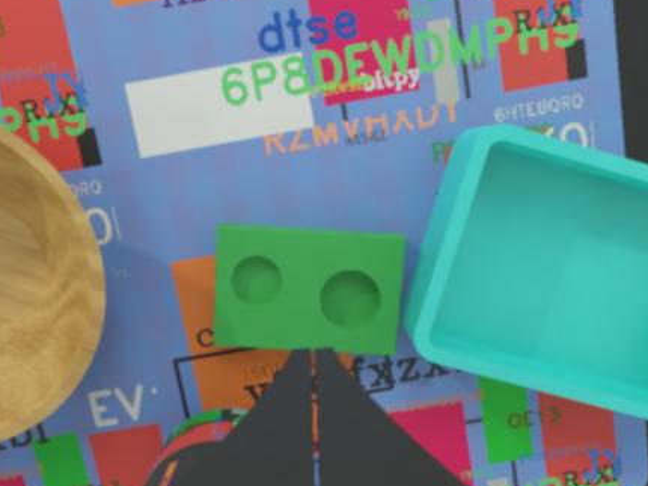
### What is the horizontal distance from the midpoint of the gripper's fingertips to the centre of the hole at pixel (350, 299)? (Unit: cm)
1.3 centimeters

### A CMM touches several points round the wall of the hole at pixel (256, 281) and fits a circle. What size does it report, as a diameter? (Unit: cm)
1.7 centimeters

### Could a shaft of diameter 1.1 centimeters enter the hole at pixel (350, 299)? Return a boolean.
True

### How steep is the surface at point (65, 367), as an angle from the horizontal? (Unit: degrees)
58 deg

